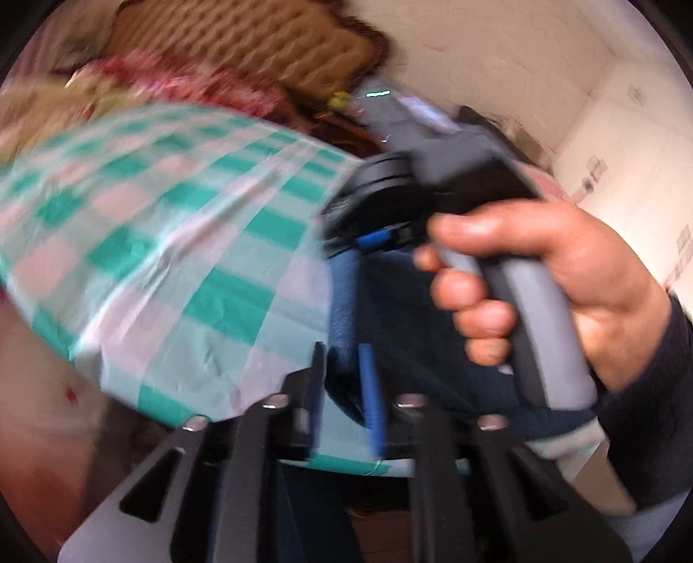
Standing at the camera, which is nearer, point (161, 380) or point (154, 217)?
point (161, 380)

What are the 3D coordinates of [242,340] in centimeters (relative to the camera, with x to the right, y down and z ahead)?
(-6.6, 3.6, 16.4)

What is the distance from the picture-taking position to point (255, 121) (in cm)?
50.7

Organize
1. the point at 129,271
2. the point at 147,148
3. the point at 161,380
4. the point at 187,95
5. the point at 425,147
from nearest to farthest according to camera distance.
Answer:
the point at 425,147 → the point at 161,380 → the point at 129,271 → the point at 147,148 → the point at 187,95

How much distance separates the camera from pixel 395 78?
1.153 meters

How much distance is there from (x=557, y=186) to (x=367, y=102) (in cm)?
118.1

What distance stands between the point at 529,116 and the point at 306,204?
1.783 m

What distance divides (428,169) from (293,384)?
0.317 ft

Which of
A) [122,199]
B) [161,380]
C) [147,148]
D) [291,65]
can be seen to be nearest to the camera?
[161,380]

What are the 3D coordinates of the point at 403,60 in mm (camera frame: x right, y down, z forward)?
(328, -1249, 1075)

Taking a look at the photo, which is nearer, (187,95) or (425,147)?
(425,147)

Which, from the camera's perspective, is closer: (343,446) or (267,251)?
(343,446)

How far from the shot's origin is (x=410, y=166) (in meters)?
0.102

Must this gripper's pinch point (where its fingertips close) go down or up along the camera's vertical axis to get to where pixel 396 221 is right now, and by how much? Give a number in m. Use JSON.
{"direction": "up", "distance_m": 0.066}

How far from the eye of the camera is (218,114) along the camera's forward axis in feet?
1.506

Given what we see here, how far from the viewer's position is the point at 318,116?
0.963m

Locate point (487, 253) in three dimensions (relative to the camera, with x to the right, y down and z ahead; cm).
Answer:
(6.0, -1.3, 10.1)

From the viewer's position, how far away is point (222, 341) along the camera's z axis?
6.14 inches

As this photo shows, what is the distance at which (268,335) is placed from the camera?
0.174 metres

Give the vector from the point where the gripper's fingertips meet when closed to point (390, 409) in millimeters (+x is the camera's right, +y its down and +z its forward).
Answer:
(15, 4, -53)

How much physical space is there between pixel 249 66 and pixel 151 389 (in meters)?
1.636

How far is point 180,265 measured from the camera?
17.7 centimetres

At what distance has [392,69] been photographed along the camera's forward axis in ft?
3.675

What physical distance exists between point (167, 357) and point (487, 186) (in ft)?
0.605

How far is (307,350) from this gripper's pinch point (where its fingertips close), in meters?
0.056

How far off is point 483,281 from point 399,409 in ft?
0.228

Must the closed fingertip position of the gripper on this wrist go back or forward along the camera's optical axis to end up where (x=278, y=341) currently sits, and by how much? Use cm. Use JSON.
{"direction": "forward", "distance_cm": 4.4}
